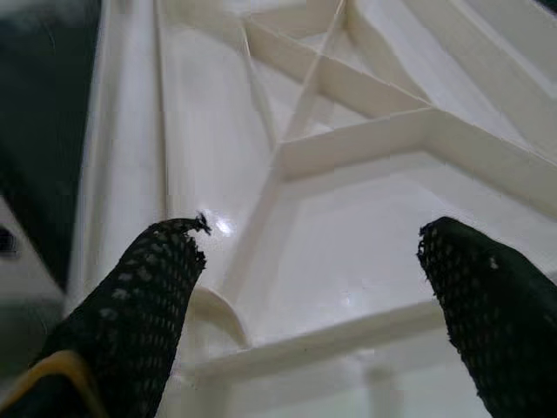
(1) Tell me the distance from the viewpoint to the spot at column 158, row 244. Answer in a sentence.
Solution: The spot at column 158, row 244 sits 8.1 centimeters from the camera.
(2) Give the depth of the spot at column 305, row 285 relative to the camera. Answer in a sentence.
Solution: Along the camera's viewing axis, the spot at column 305, row 285 is 18.7 centimeters out.
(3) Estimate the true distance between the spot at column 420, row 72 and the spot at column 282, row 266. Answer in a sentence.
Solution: Between the spot at column 420, row 72 and the spot at column 282, row 266, the distance is 18.6 centimeters.
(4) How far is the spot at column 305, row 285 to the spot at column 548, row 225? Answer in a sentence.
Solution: The straight-line distance between the spot at column 305, row 285 and the spot at column 548, row 225 is 13.4 centimeters.
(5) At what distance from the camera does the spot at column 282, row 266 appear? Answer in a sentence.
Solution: The spot at column 282, row 266 sits 19.6 centimeters from the camera.
